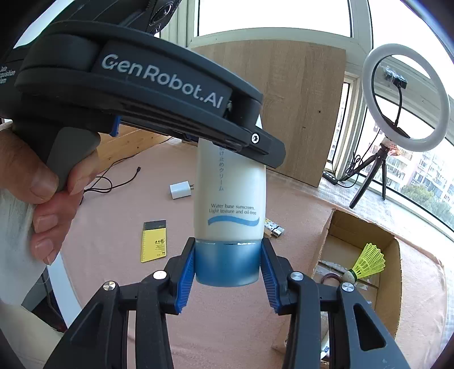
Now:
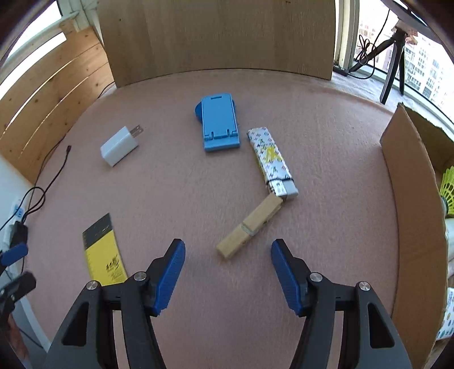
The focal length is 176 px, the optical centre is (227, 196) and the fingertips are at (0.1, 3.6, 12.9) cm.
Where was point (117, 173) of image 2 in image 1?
[175, 203]
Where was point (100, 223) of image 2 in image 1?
[158, 222]
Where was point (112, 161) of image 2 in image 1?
[175, 196]
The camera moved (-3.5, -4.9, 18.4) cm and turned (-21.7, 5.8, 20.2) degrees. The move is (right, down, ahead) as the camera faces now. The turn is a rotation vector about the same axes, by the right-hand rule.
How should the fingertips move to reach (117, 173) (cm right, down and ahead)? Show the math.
Match in image 1: (175, 203)
Lens distortion: too large to triangulate
Depth by eye ≈ 18.6 cm
Right of the camera ≈ -13.7 cm
Down from the camera ≈ -2.9 cm
From the fingertips = (right, down, depth) − fingertips = (-13.7, -2.9, 18.6) − (0.1, 3.6, 12.9) = (-13.8, -6.5, 5.7) cm
Would closing now pinch that exact spot? no
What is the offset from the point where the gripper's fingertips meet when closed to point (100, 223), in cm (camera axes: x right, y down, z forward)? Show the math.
Match in image 1: (158, 222)
Lens distortion: significant, but it mostly cancels in the depth
Without the rotation = (158, 222) rotated by (21.7, -5.8, -20.2) degrees = (140, 182)
Parallax in y = 182 − 223 = -41 px
Pixels from centre = 182 − 196 = -14 px
Depth = (focal length × move down − pixels from centre × move ahead) ÷ parallax = (176 × (-4.9) − (-14) × 18.4) ÷ (-41) = (-862.4 − (-257.6)) ÷ (-41) = -604.8 ÷ (-41) = 14.8 cm
Right of the camera ≈ -13.4 cm
Down from the camera ≈ 2.9 cm
From the fingertips = (right, down, depth) − fingertips = (-13.4, 2.9, 14.8) − (0.1, 3.6, 12.9) = (-13.5, -0.7, 1.9) cm
Would closing now pinch that exact spot? no
